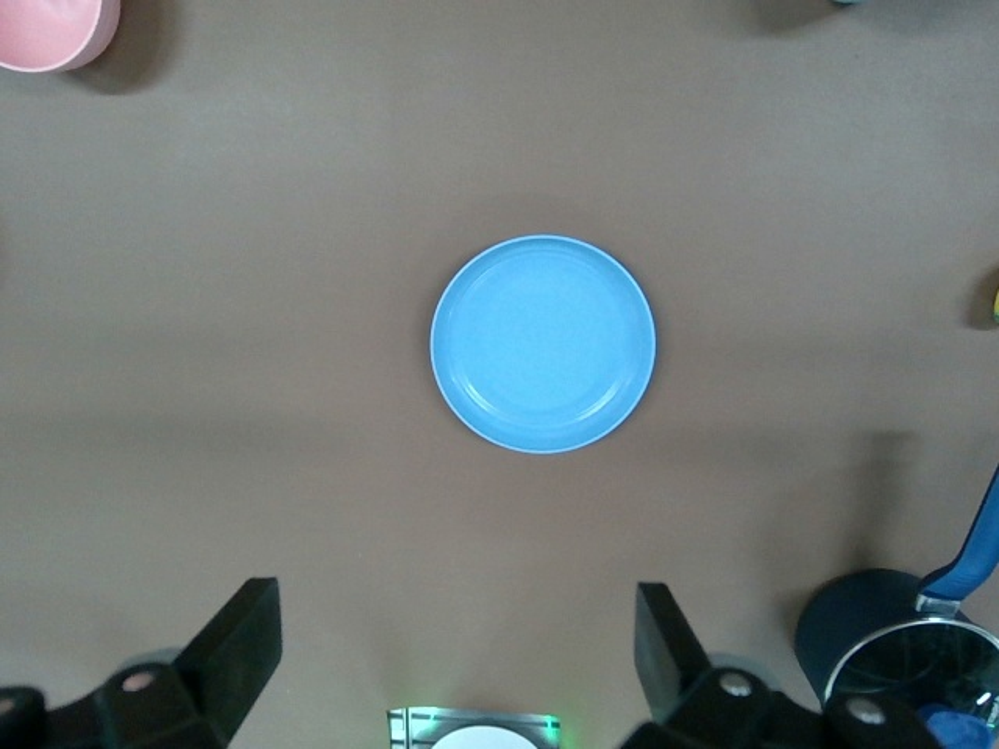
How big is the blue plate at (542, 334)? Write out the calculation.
Real size ≈ 19.9 cm
Edge pixels: (431, 344), (654, 344)
Apparent size = 654 − 431 = 223 px
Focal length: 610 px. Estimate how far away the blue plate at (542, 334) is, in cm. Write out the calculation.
Depth = focal length × real size ÷ apparent size = 610 × 19.9 ÷ 223 = 54.4 cm
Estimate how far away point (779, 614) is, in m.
0.630
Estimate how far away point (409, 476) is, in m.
0.606
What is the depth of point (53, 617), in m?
0.681
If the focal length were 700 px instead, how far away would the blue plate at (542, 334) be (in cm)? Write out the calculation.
Depth = focal length × real size ÷ apparent size = 700 × 19.9 ÷ 223 = 62.5 cm
